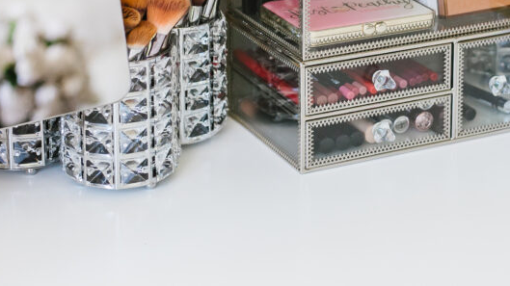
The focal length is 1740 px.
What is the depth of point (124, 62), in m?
1.37
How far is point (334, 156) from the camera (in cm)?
147.5
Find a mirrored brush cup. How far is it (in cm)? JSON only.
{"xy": [129, 129], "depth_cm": 140.1}
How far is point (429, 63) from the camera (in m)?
1.51
